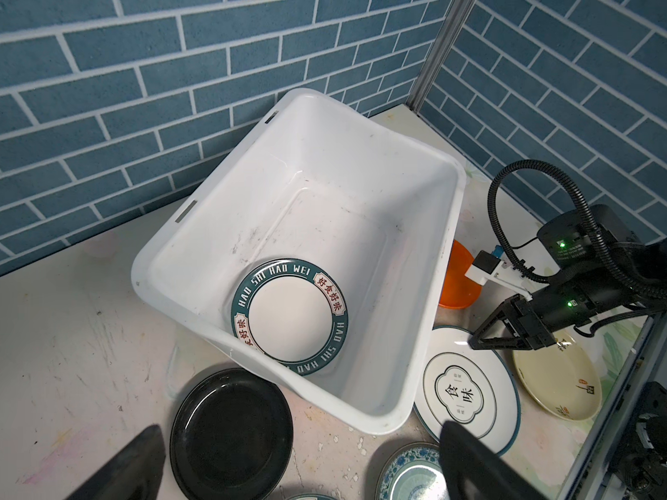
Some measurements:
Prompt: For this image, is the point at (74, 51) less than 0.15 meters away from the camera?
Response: no

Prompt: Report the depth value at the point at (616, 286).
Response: about 378 millimeters

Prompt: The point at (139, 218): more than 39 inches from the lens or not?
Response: no

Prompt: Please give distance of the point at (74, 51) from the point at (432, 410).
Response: about 611 millimeters

